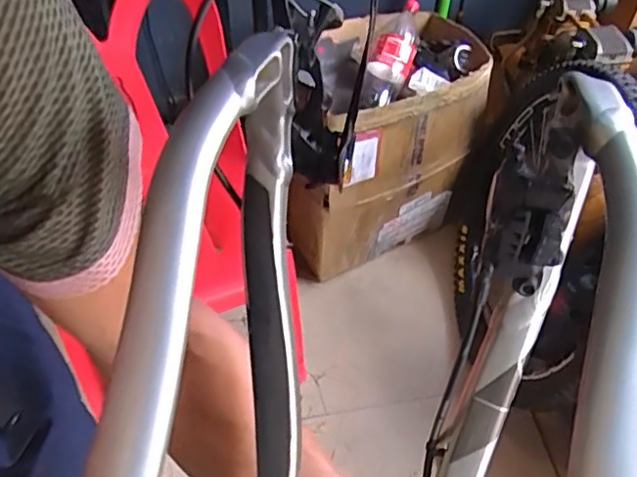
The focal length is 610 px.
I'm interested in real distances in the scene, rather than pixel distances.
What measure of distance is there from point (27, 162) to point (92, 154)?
0.112 ft

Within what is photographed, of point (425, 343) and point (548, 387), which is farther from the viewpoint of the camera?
point (425, 343)

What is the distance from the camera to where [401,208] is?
1407 millimetres

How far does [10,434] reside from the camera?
2.018 ft

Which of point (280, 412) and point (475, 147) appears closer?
point (280, 412)

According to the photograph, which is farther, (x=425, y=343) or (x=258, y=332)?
(x=425, y=343)

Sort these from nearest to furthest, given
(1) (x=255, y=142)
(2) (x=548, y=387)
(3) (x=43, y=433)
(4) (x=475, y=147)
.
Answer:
(1) (x=255, y=142)
(3) (x=43, y=433)
(2) (x=548, y=387)
(4) (x=475, y=147)

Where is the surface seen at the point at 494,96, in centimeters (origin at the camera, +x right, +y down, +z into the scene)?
(44.7, -36.0, 151.1)

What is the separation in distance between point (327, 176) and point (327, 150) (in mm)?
19

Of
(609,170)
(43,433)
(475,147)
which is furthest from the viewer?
(475,147)

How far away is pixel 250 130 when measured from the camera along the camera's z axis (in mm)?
337

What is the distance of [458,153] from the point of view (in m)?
1.395

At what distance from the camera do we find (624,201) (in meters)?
0.230

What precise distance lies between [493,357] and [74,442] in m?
0.548

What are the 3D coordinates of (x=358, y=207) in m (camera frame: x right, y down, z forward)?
(0.091, -0.068, 1.335)

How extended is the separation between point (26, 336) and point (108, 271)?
1.119 ft

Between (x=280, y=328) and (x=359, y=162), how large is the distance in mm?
915

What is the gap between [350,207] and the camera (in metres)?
1.321

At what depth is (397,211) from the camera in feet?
4.617

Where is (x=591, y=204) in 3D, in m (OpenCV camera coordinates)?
(0.534, -0.066, 1.155)

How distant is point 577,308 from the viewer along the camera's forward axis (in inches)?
43.25

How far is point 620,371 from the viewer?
19.4 centimetres

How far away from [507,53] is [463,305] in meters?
0.657
